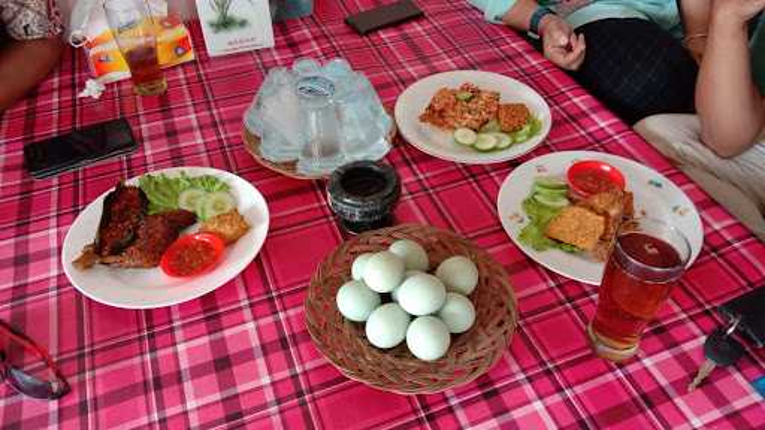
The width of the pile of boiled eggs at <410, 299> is 5 in.
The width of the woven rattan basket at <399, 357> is 8 in.
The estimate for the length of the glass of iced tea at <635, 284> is 6 in.
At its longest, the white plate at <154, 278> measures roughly 9 in.
